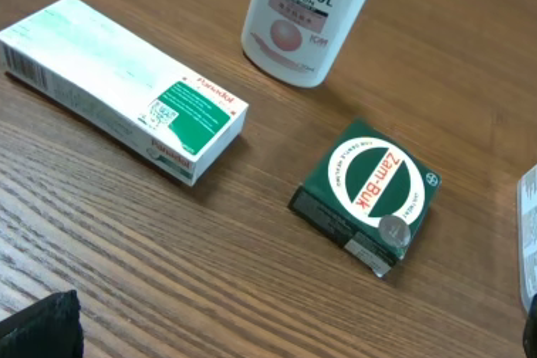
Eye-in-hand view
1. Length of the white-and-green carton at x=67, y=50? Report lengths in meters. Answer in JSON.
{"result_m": 0.122}
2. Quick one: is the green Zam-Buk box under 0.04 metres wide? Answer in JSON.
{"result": false}
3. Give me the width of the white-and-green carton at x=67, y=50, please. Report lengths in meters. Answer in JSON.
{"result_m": 0.052}
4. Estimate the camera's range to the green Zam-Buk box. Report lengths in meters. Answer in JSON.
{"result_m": 0.240}
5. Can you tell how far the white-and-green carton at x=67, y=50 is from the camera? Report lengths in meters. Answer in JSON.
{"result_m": 0.232}
